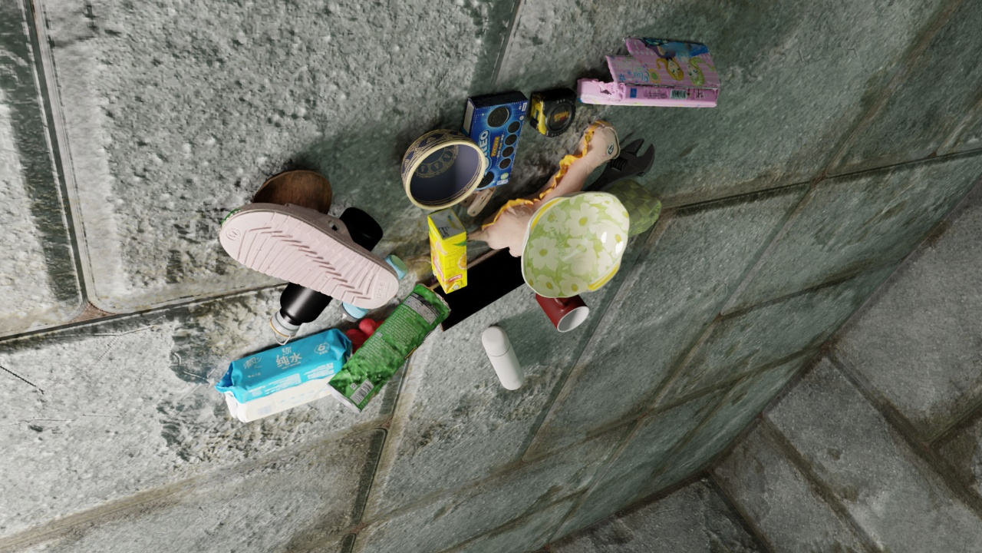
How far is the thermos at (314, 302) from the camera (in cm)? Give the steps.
Edge pixels: (370, 215), (277, 337)
True span parallel to the image plane ≈ 21.5 cm
Span in pixels = sqrt((370 - 277)^2 + (337 - 215)^2) = 153 px
Focal length ≈ 700 px
Distance = focal length * true span / span in pixels = 700 * 21.5 / 153 = 98.4 cm
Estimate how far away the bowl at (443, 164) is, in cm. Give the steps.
Edge pixels: (400, 167), (486, 167)
True span parallel to the image plane ≈ 11.3 cm
Span in pixels = 486 - 400 = 86 px
Distance = focal length * true span / span in pixels = 700 * 11.3 / 86 = 92.0 cm
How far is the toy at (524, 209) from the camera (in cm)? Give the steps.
Edge pixels: (491, 248), (617, 134)
True span parallel to the image plane ≈ 26.4 cm
Span in pixels = sqrt((617 - 491)^2 + (248 - 134)^2) = 170 px
Distance = focal length * true span / span in pixels = 700 * 26.4 / 170 = 108.7 cm
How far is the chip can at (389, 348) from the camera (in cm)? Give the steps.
Edge pixels: (437, 293), (340, 401)
True span parallel to the image plane ≈ 22.9 cm
Span in pixels = sqrt((437 - 340)^2 + (401 - 293)^2) = 145 px
Distance = focal length * true span / span in pixels = 700 * 22.9 / 145 = 110.6 cm
